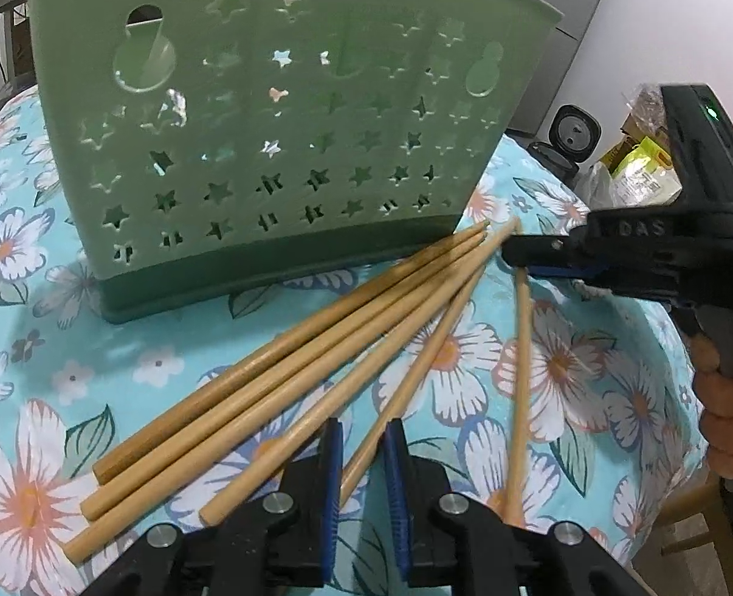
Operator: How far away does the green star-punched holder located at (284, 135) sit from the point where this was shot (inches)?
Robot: 4.5 in.
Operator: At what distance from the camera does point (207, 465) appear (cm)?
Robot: 9.8 cm.
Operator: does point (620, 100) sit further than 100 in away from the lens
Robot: Nope.
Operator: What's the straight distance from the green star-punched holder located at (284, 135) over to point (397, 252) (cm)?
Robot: 8.8 cm.
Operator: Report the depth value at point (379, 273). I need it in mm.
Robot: 170 mm.
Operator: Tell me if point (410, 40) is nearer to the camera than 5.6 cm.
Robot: Nope.
